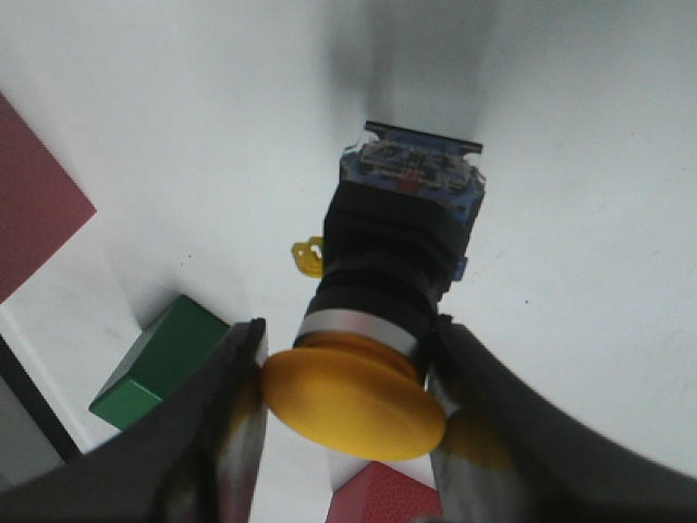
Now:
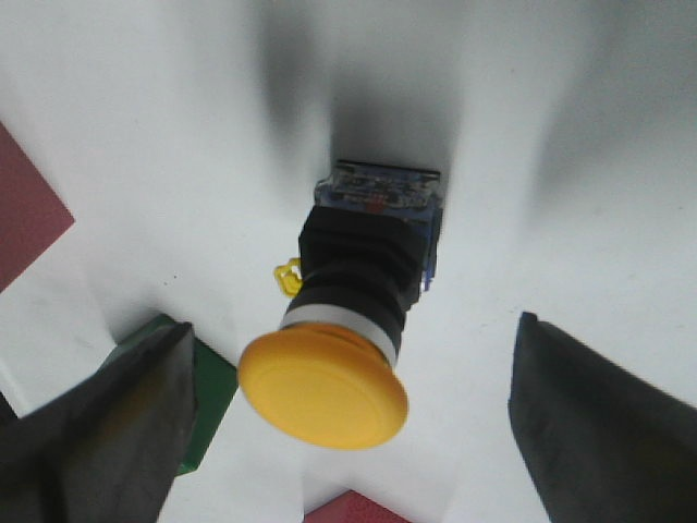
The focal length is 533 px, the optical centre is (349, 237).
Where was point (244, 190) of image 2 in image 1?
[245, 163]
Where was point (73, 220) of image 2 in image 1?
[94, 210]
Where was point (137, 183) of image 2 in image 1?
[148, 167]
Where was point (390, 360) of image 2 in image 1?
moved
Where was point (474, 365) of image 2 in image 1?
[475, 318]
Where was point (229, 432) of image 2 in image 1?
hidden
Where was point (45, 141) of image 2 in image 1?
[62, 134]
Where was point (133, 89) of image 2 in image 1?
[137, 76]
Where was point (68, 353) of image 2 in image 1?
[98, 344]
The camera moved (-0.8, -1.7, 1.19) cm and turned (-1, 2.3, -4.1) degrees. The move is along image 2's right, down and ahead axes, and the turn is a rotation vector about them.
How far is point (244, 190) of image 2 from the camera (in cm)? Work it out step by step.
Match in image 1: (245, 163)
Lens distortion: small
With the camera's turn undone = (245, 163) rotated by (1, -2.3, 4.1) degrees = (228, 145)
Parallax in y = 145 − 190 = -45 px
Pixels from centre = 145 − 237 = -92 px
Depth = (focal length × move down − pixels from centre × move ahead) / parallax = (533 × (-1.7) − (-92) × 1.19) / (-45) = (-906.1 − (-109.48)) / (-45) = -796.62 / (-45) = 17.7 cm
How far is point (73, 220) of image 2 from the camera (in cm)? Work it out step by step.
Match in image 1: (94, 210)
Lens distortion: small
With the camera's turn undone = (94, 210) rotated by (1, -2.3, 4.1) degrees = (70, 181)
Parallax in y = 181 − 220 = -39 px
Pixels from centre = 181 − 237 = -56 px
Depth = (focal length × move down − pixels from centre × move ahead) / parallax = (533 × (-1.7) − (-56) × 1.19) / (-39) = (-906.1 − (-66.64)) / (-39) = -839.46 / (-39) = 21.5 cm
